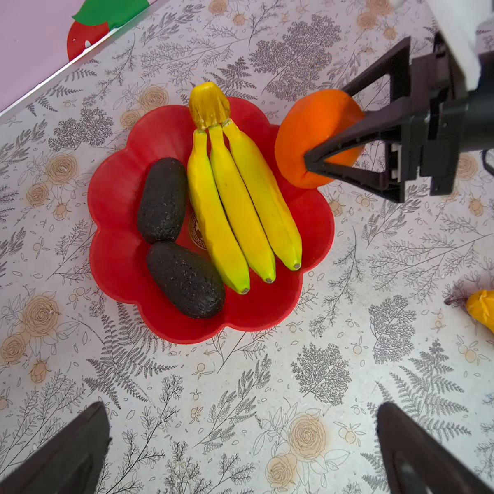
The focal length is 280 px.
Between the bowl @ (x=118, y=239) and the bananas @ (x=237, y=205), how far is it in centimeters?
13.2
I'm curious how wide the bananas is. I need it in centimeters.
9.0
What distance separates the bowl from the camera in centimeters?
29.5
Camera-to-bananas range in centimeters?
29.1
